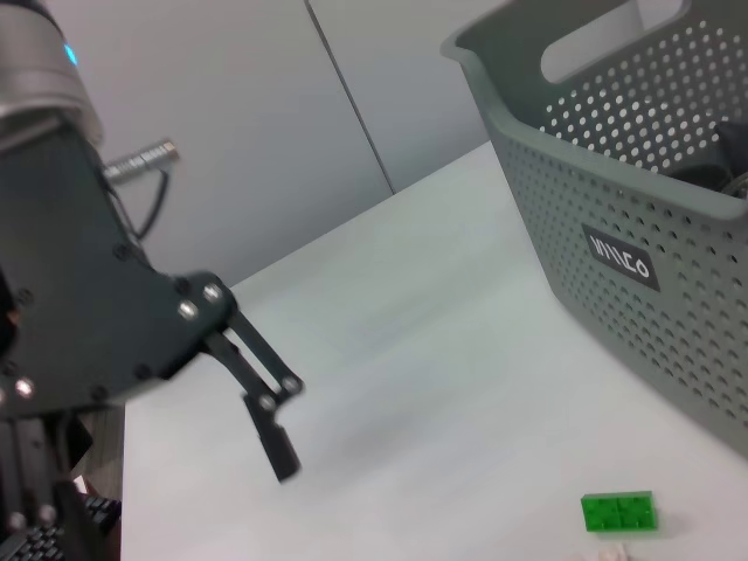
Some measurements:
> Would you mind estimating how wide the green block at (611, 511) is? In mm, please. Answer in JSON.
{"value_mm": 17}
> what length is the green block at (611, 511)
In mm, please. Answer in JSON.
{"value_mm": 32}
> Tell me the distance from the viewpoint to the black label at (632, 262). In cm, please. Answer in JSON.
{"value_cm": 32.7}
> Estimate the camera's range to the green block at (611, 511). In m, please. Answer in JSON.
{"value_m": 0.338}
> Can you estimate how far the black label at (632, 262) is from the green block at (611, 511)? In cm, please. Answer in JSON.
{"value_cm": 11.8}
